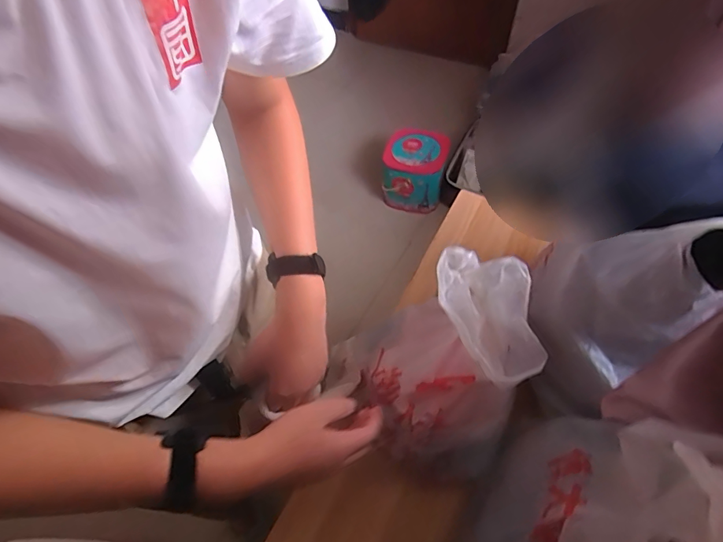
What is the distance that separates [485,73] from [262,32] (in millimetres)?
1806

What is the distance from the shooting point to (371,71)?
2158 millimetres

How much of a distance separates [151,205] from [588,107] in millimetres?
1528

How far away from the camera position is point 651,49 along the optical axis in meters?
1.17

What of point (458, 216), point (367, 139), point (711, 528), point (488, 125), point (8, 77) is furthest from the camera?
point (367, 139)

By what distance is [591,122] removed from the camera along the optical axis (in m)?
1.39

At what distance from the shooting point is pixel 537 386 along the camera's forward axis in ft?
2.20

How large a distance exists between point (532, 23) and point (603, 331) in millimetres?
1698

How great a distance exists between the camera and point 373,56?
85.51 inches

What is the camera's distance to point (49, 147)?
0.21 m

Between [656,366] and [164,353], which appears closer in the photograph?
[164,353]

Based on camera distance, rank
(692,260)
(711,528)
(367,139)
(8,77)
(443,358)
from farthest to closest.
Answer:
(367,139), (443,358), (692,260), (711,528), (8,77)

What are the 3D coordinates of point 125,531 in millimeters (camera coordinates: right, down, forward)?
(-675, 747, 1245)

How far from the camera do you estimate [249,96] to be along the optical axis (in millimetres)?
443

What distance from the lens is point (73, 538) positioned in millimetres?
1189

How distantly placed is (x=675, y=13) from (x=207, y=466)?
1.42 metres

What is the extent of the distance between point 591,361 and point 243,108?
0.52 m

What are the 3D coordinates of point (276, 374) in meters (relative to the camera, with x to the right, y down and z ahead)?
(-0.099, 0.121, 0.506)

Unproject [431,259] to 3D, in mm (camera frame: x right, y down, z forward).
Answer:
(142, -24, 870)

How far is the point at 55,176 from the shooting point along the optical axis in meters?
0.22

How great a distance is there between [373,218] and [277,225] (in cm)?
137.2

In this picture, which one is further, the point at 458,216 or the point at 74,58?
the point at 458,216

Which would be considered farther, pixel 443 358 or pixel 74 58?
pixel 443 358
